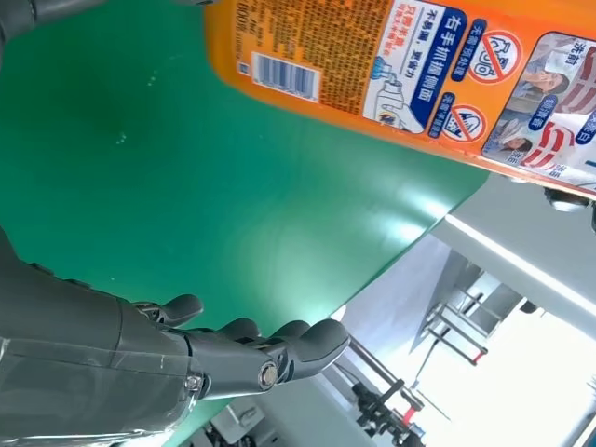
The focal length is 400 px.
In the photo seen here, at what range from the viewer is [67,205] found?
300 mm

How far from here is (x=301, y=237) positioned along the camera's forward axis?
587 millimetres

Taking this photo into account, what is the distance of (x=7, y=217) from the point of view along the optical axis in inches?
10.69

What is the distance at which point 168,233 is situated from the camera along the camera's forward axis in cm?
39.3

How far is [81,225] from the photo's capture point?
31.8 centimetres

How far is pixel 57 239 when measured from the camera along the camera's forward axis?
1.014 ft

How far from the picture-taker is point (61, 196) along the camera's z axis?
0.961 ft
